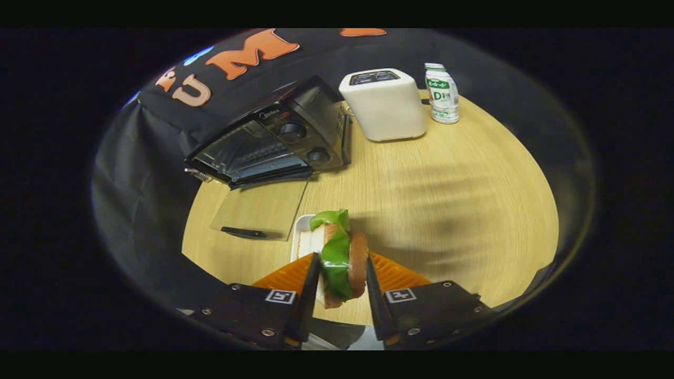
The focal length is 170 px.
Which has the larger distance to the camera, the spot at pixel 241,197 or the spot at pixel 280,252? The spot at pixel 241,197
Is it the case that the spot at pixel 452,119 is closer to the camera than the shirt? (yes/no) No shirt visible
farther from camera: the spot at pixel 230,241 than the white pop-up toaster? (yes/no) Yes
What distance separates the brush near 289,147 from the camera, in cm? Brush not visible
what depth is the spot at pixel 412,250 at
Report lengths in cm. 19.9 cm
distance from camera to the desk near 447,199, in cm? 21.3 cm
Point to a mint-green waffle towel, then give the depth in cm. Not visible
